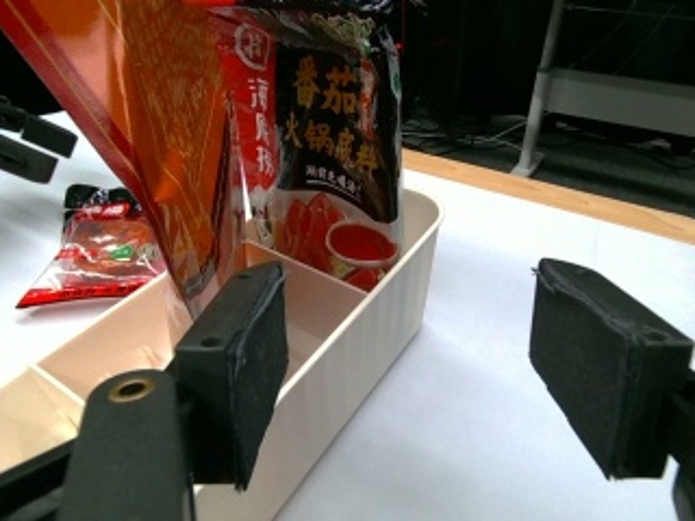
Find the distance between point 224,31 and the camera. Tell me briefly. Roughly 26.6 cm from the viewpoint.
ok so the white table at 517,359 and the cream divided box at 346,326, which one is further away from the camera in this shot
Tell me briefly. I think the white table.
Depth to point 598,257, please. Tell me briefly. Approximately 37.0 cm.
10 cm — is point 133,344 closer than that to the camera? No
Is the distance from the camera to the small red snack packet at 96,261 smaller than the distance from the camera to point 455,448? No
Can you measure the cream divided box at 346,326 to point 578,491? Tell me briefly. Close to 14.9 cm.
